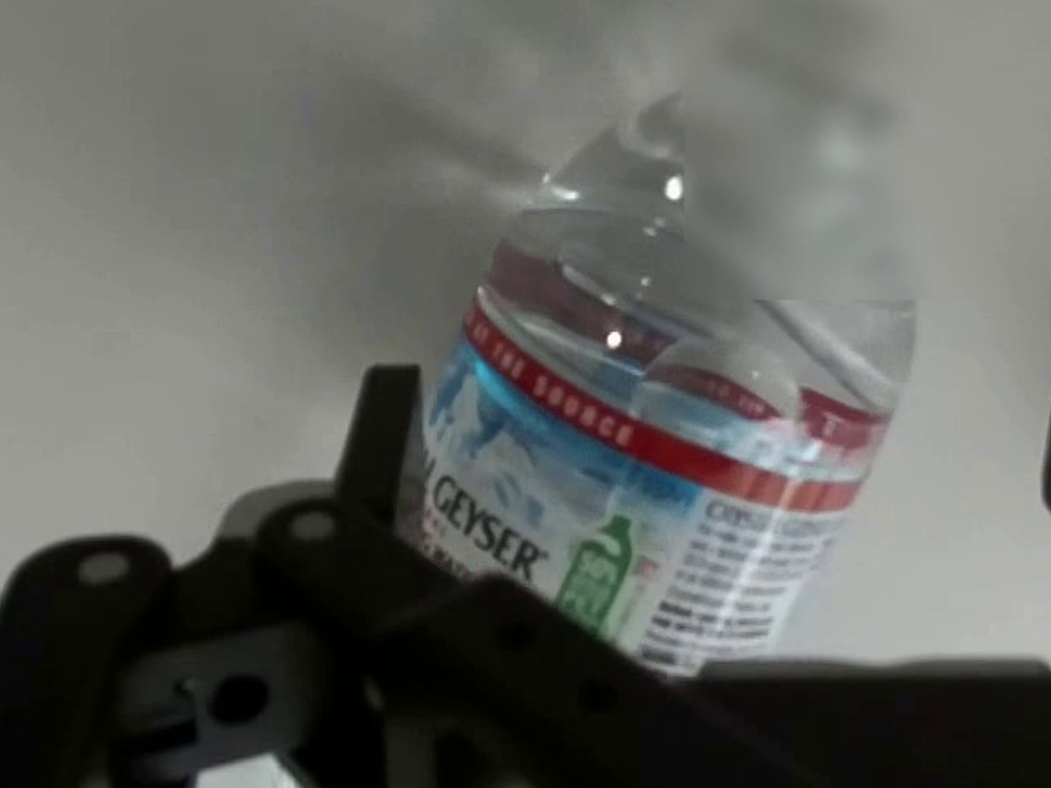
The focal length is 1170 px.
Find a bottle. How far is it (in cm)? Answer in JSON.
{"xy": [680, 361], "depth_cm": 15.8}
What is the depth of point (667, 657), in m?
0.161
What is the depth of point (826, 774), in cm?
8.4
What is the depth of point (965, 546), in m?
0.231
